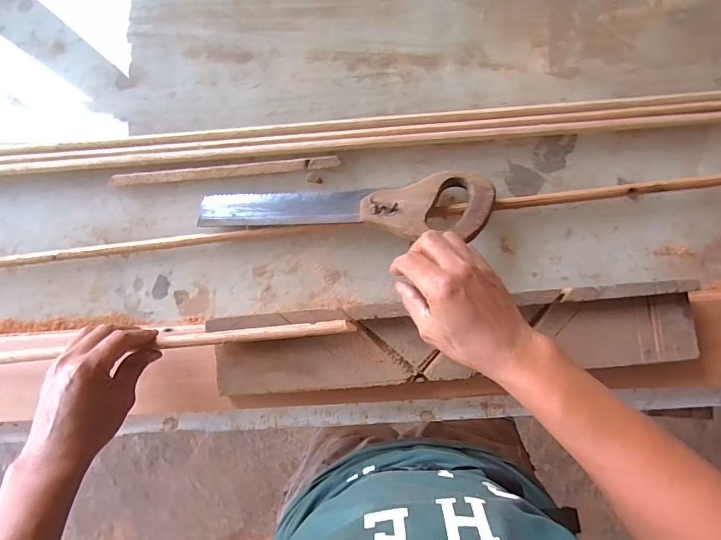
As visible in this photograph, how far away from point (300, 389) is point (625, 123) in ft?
1.648

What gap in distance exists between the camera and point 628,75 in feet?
1.766

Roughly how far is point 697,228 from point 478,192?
0.284 metres

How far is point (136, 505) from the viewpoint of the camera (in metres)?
1.352

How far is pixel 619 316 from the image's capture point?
0.459 meters

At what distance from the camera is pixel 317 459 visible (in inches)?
24.50

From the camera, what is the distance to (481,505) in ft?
1.075

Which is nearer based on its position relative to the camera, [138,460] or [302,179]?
[302,179]

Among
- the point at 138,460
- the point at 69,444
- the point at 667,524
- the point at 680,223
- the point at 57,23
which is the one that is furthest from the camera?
the point at 138,460

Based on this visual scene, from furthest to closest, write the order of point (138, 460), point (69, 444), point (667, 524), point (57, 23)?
point (138, 460), point (57, 23), point (69, 444), point (667, 524)

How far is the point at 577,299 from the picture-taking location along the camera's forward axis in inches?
17.50

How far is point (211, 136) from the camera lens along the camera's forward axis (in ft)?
1.731

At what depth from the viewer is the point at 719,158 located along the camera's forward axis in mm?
513

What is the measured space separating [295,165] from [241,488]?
1.205 m

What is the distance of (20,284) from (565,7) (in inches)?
31.34

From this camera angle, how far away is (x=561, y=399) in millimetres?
338

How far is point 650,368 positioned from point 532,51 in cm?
41.2

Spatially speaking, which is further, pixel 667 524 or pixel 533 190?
pixel 533 190

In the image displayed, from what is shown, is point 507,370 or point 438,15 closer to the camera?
point 507,370

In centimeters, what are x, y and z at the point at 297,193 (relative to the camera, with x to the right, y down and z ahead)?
(-7.9, -9.7, 52.6)

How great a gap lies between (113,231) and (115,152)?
0.329 feet

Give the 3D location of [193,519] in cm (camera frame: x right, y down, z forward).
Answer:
(-52.9, 79.1, 132.2)

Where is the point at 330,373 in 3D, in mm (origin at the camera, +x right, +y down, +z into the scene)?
(-34, 115, 465)
